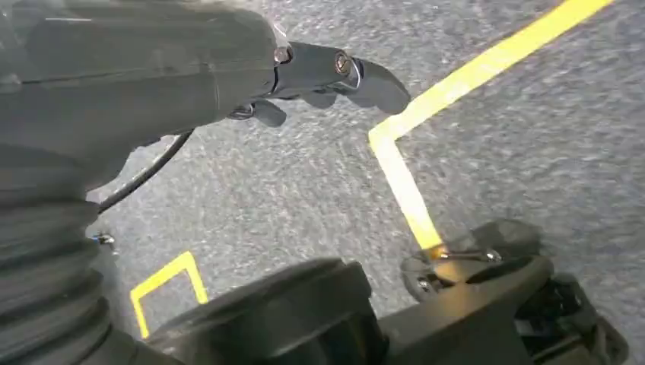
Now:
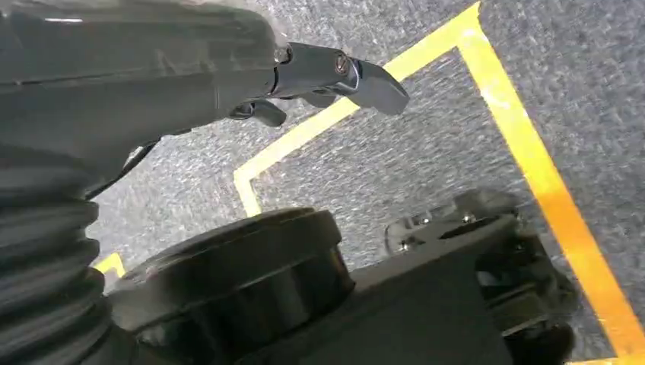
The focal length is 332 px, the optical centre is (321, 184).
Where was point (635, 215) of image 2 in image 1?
out of view
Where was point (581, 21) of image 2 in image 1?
out of view
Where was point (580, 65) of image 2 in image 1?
out of view
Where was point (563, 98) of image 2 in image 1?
out of view
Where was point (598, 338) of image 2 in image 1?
out of view
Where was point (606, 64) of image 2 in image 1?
out of view
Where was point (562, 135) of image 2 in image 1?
out of view
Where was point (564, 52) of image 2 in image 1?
out of view
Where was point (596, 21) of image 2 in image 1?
out of view
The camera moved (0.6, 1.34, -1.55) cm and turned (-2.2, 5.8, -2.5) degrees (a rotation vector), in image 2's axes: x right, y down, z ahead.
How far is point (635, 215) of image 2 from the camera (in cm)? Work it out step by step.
Same point in image 1: out of view, so can't triangulate
Depth ≈ 18.8 cm
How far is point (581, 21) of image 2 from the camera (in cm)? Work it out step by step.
Same point in image 1: out of view, so can't triangulate
Depth ≈ 20.0 cm
